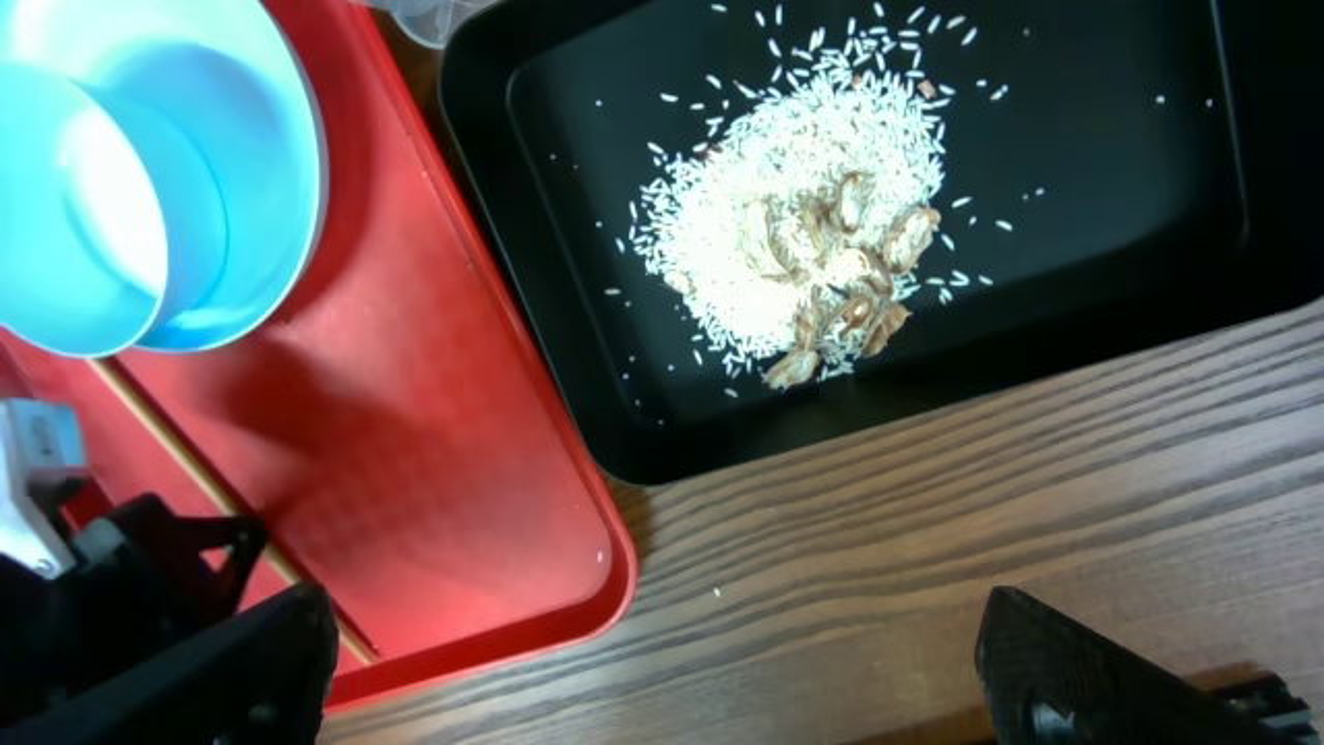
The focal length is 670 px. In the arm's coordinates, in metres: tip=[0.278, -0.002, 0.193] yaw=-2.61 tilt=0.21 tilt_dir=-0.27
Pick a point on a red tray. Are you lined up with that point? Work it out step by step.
Red tray: at (375, 421)
Where the gripper would land: (727, 324)
Gap right in the picture: about -0.172 m
Gap up in the picture: about -0.056 m
Picture right, in the arm's axes = (cos(yaw), sin(yaw)) = (cos(-2.61), sin(-2.61)) = (-0.862, -0.507)
Picture up, in the arm's axes = (-sin(yaw), cos(yaw)) = (0.507, -0.862)
Move = gap right * picture right + gap up * picture up = -0.172 * (-0.862, -0.507) + (-0.056) * (0.507, -0.862) = (0.120, 0.135) m
Goal = tip + move = (0.278, -0.002) + (0.120, 0.135) = (0.398, 0.133) m
Length of the move = sqrt(0.120^2 + 0.135^2) = 0.181 m
Lined up (within 0.02 m)? 0.181 >= 0.02, so no
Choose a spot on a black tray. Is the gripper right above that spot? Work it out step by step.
Black tray: at (1161, 249)
Where the gripper would land: (727, 324)
Gap right in the picture: about 0.162 m
Gap up in the picture: about 0.036 m
Picture right, in the arm's axes = (cos(yaw), sin(yaw)) = (cos(-2.61), sin(-2.61)) = (-0.862, -0.507)
Picture up, in the arm's axes = (-sin(yaw), cos(yaw)) = (0.507, -0.862)
Move = gap right * picture right + gap up * picture up = 0.162 * (-0.862, -0.507) + 0.036 * (0.507, -0.862) = (-0.121, -0.113) m
Goal = tip + move = (0.278, -0.002) + (-0.121, -0.113) = (0.157, -0.115) m
Length of the move = sqrt((-0.121)^2 + (-0.113)^2) = 0.166 m
Lined up (within 0.02 m)? 0.166 >= 0.02, so no
